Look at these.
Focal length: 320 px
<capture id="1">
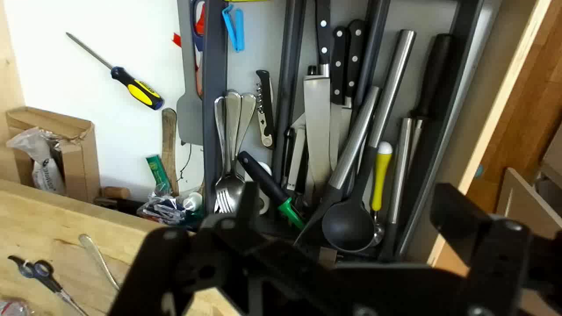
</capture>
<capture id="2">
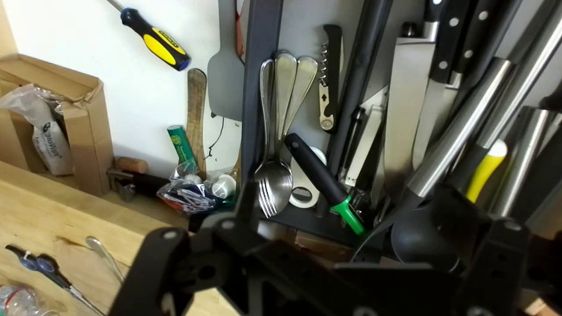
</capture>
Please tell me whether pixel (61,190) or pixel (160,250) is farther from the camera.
pixel (61,190)
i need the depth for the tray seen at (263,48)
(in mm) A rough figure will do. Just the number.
350
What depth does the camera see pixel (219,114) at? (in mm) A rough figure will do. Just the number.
428
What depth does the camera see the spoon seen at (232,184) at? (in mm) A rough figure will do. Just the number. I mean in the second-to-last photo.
549
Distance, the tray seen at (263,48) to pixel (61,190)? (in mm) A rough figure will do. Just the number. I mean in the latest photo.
266
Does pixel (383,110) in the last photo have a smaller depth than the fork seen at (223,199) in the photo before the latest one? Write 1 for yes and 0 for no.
1
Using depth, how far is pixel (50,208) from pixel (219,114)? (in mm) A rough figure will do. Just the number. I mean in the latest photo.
215
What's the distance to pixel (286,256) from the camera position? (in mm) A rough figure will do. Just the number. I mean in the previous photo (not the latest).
91
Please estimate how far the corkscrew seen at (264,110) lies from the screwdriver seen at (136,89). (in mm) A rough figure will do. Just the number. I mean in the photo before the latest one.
216
